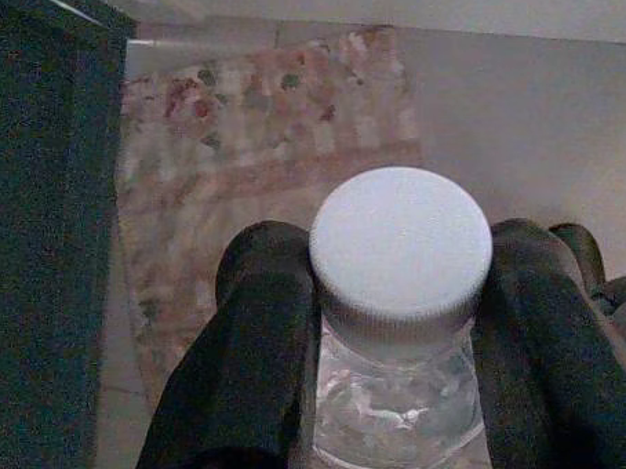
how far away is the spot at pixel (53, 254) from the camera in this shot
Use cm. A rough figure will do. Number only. 69
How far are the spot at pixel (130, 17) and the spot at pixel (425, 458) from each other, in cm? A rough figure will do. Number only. 72
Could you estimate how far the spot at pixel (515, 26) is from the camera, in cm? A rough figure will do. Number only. 59
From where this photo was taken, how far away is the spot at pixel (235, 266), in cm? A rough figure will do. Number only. 8
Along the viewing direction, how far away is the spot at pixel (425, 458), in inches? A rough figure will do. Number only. 5
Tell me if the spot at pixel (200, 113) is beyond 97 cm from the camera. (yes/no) No
